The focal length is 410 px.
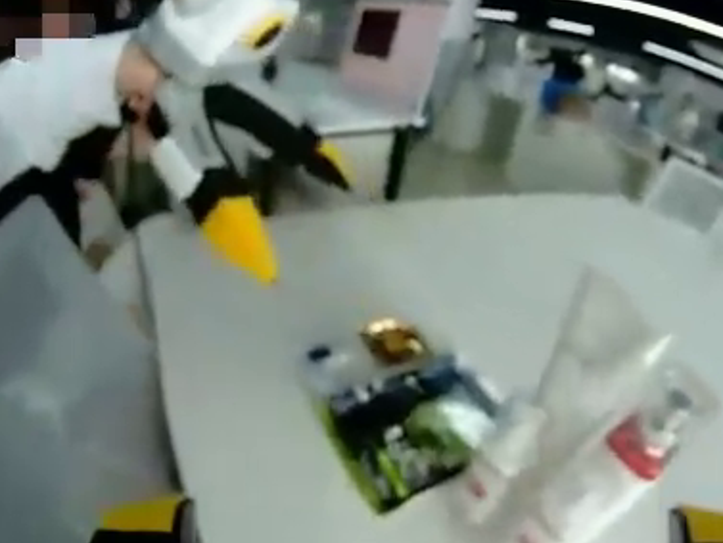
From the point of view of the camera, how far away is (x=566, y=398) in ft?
0.663

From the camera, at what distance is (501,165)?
3261 mm

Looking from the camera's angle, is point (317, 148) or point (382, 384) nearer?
point (317, 148)

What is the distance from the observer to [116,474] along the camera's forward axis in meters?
0.238

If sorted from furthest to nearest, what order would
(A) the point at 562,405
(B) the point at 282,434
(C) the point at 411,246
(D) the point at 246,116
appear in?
(C) the point at 411,246 > (B) the point at 282,434 > (D) the point at 246,116 > (A) the point at 562,405

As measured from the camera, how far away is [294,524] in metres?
0.238

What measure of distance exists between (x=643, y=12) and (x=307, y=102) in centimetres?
380.2

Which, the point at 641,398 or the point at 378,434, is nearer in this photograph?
the point at 641,398

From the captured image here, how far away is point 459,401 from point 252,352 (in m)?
0.201

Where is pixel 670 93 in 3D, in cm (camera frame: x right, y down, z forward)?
(266.4, -175.7, 264.7)

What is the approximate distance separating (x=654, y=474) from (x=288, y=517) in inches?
9.19

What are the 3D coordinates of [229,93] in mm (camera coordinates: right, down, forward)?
(-93, -121, 247)

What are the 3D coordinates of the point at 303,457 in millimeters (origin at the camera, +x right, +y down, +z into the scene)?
(-48, 139, 286)

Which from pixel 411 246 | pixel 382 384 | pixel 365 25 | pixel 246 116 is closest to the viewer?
pixel 246 116

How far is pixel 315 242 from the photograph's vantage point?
1.865ft

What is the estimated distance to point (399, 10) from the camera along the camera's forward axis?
2.327 feet

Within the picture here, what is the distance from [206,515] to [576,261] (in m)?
0.629

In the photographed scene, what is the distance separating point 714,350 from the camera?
0.432m

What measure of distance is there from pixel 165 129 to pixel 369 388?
264 millimetres

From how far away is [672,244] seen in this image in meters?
0.775

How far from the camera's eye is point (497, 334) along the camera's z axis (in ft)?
1.408

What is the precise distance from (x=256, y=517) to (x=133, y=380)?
0.170 meters

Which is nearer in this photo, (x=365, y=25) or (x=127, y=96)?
(x=127, y=96)
